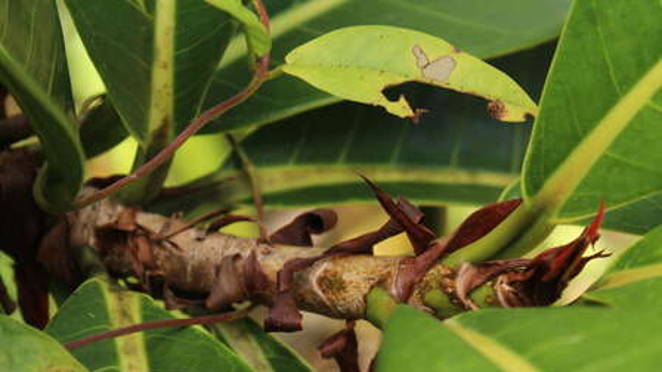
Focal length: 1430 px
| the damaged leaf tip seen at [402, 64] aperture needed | 1.9 cm |
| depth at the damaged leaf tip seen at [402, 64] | 32.3 cm |
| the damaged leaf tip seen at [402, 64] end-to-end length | 5.7 cm |
